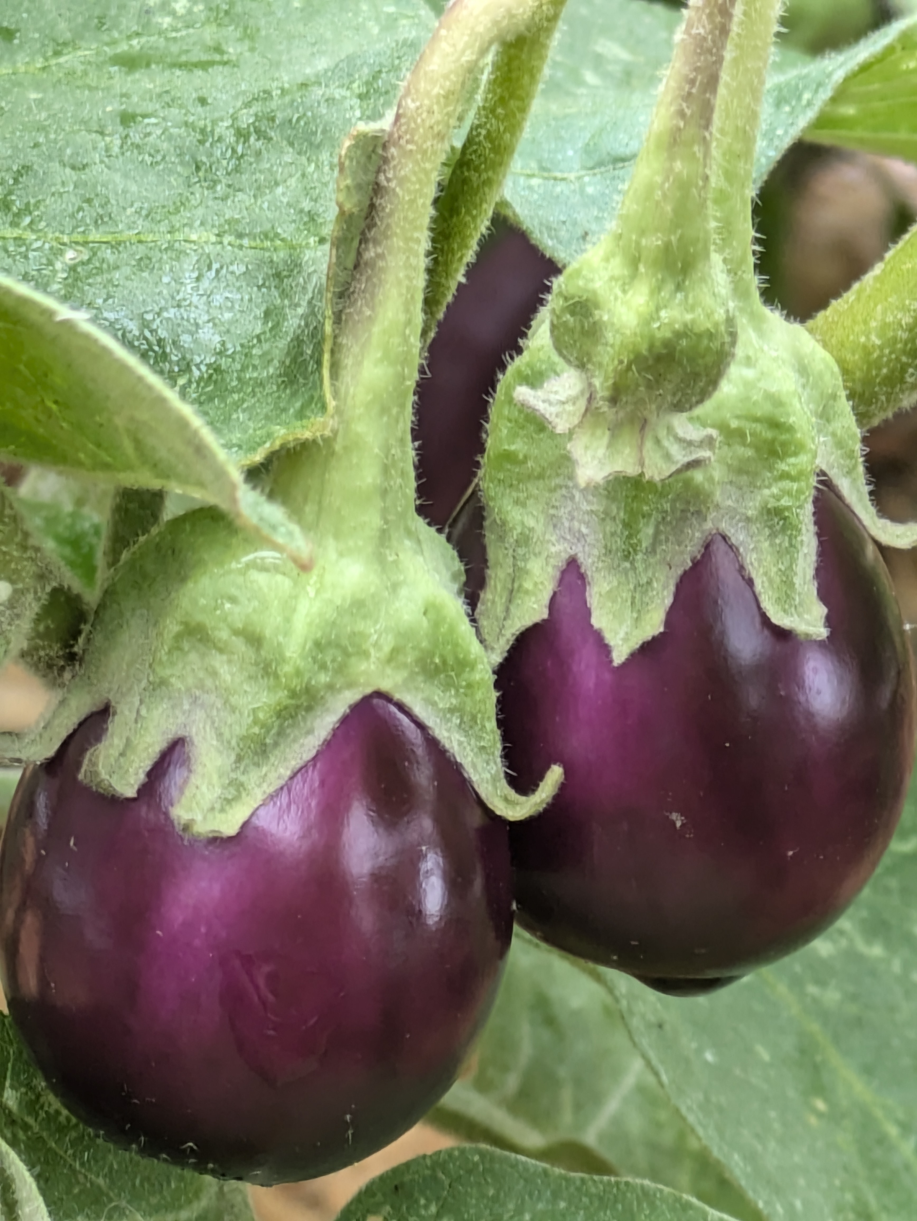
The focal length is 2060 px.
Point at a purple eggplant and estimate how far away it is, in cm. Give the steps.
Pixel: (473, 366)
Opposite edges: (424, 515), (519, 232)
Size in the image = sqrt((519 - 424)**2 + (515 - 232)**2) = 299 px
Actual size ~ 3.8 cm
Distance from the camera = focal length * actual size / size in the image = 2060 * 3.8 / 299 = 26.2 cm
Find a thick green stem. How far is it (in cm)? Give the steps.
Pixel: (484, 161)
Opposite edges: (422, 342), (555, 0)
Size in the image = sqrt((555 - 422)**2 + (342 - 0)**2) = 367 px
Actual size ~ 3.6 cm
Distance from the camera = focal length * actual size / size in the image = 2060 * 3.6 / 367 = 20.2 cm
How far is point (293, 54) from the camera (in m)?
0.212
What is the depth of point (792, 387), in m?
0.203
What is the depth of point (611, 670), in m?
0.201
